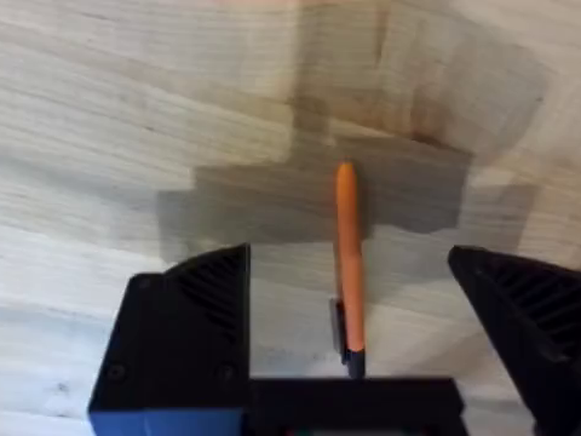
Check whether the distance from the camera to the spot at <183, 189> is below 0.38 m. Yes.
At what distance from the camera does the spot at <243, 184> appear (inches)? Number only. 8.0
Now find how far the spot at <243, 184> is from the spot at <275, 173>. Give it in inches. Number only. 0.6
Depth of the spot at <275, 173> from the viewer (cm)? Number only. 20.2
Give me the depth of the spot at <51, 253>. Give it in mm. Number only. 208
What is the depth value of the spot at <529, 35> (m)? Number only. 0.187
